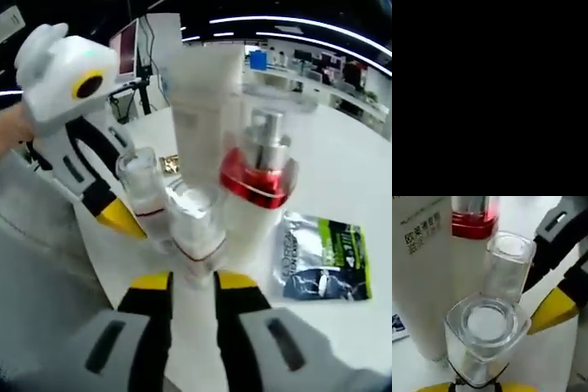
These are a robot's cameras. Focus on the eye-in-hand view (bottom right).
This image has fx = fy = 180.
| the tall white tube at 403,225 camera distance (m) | 0.052 |
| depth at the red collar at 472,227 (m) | 0.100 |
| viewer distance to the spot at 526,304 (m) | 0.232 |
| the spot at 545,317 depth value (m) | 0.129 |
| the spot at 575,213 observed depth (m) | 0.131 |
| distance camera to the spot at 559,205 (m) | 0.143 |
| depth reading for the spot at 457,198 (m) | 0.090 |
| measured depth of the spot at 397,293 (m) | 0.070 |
